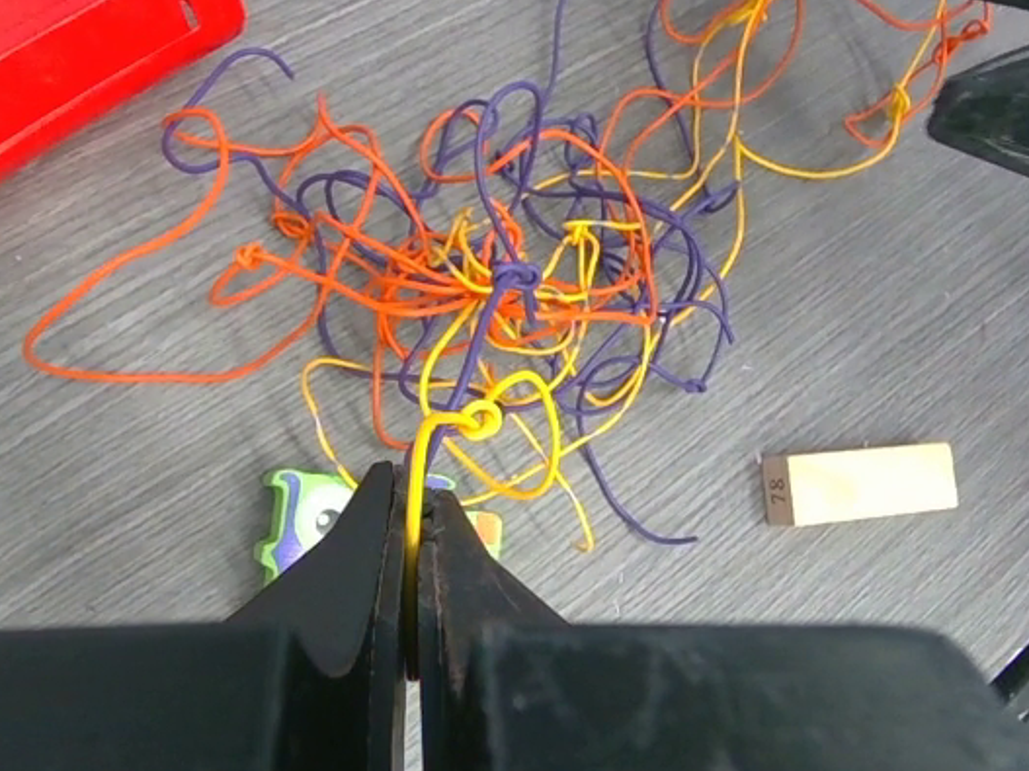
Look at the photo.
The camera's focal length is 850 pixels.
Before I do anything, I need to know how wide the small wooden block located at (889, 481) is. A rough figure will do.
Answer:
Approx. 1 inch
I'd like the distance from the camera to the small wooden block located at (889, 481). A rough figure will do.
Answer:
Approx. 12 inches
